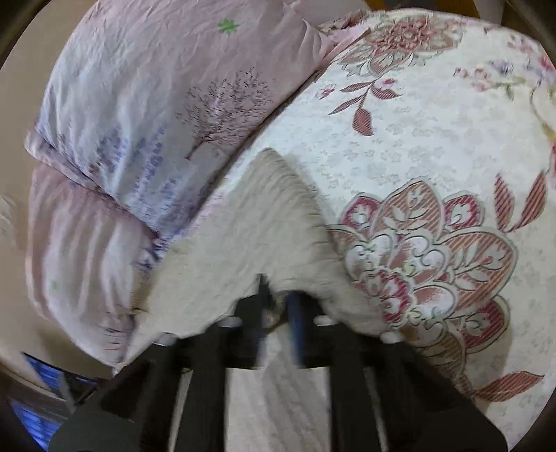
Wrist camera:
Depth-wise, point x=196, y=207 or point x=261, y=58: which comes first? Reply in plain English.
It's point x=261, y=58.
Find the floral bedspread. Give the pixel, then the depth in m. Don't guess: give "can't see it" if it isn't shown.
x=434, y=156, 0.099 metres
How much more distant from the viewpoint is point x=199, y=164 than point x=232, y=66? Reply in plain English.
0.070 metres farther.
